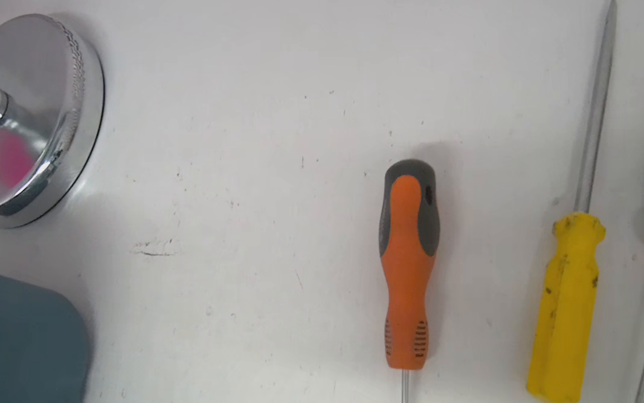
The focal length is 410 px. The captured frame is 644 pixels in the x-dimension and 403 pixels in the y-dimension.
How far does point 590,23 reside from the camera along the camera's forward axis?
0.673 ft

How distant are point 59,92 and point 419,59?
0.232 metres

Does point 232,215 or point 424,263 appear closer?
point 424,263

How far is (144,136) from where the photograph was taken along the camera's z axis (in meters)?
0.264

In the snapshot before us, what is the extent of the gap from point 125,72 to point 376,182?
0.196 metres

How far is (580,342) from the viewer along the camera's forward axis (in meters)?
0.150

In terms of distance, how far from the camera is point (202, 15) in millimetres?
282

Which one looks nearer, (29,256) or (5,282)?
(5,282)

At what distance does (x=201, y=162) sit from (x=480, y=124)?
0.151 metres

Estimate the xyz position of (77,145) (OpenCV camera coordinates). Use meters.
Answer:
(-0.168, -0.035, 0.273)

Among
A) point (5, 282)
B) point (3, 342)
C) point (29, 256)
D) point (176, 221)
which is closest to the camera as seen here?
point (3, 342)

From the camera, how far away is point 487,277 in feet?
0.588

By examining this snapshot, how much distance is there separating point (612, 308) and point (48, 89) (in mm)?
340

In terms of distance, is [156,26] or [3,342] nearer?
[3,342]

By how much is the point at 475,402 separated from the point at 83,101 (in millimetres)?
290

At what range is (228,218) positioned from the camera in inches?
8.91

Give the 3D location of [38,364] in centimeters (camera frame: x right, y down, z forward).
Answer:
(-14.6, 7.8, 18.7)

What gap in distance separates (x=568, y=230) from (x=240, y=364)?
15.4 cm

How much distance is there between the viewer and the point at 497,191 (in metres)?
0.191

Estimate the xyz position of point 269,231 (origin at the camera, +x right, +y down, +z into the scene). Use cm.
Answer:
(-2.8, 1.6, 21.6)

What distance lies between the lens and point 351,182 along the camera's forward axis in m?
0.212

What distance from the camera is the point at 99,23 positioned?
311 millimetres

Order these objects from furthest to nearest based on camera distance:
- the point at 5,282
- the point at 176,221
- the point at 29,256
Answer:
the point at 29,256 > the point at 176,221 > the point at 5,282
